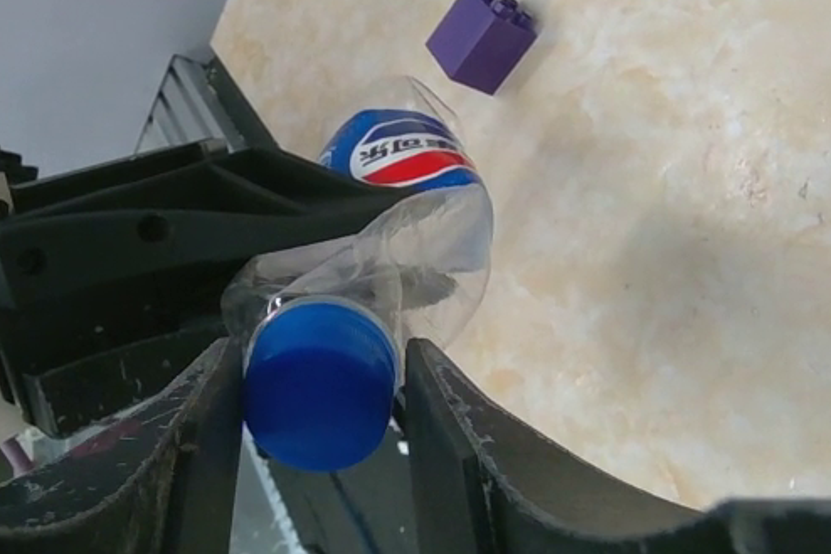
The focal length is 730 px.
Input: Claim one: the bottle at column 327, row 305 sits left of the purple cube at column 480, row 41. Claim two: the bottle at column 327, row 305 sits right of the purple cube at column 480, row 41. Which claim is false, the first claim or the second claim?
a. the first claim
b. the second claim
Output: b. the second claim
Input: If this photo were flipped left to right, would the purple cube at column 480, row 41 appear to the right or left of the bottle at column 327, row 305?
a. left
b. right
Output: a. left
Input: Suppose the purple cube at column 480, row 41 were placed in the bottle at column 327, row 305's spot. Would it appear larger in the camera image than it does now?
a. no
b. yes
Output: b. yes
Input: If the robot must leave behind whichever item appears nearer the top of the photo, which of the purple cube at column 480, row 41 or the bottle at column 327, row 305 does it take?
a. the purple cube
b. the bottle
Output: b. the bottle
